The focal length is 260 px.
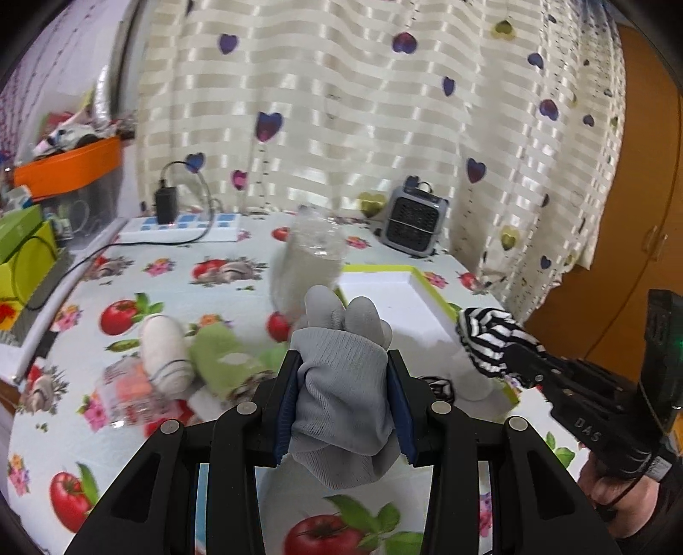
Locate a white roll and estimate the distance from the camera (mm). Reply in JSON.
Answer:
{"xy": [164, 354], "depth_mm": 192}

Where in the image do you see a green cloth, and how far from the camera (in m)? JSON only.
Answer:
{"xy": [218, 354], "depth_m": 0.221}

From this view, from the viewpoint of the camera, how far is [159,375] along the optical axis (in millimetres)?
183

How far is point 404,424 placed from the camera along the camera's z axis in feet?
0.253

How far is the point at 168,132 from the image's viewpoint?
39.0 cm

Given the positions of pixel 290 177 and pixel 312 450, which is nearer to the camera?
pixel 312 450

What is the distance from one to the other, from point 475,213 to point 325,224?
494mm

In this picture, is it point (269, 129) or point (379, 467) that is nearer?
point (379, 467)

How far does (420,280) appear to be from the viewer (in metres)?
0.419

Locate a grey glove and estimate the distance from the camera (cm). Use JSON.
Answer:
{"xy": [342, 384], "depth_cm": 9.2}

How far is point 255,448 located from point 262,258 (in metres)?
0.394

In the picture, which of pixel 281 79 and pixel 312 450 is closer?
pixel 312 450

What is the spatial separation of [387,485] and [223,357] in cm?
19.0

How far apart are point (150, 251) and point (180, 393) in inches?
11.99

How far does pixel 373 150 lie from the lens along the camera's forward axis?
1.752 feet

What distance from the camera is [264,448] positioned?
0.063 m

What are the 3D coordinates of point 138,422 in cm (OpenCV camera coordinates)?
(-18.7, 12.2, 16.6)

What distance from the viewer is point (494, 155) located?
0.497m

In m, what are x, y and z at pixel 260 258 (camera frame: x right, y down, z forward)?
(-0.136, -0.053, 0.427)

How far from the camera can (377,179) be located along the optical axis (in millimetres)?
583
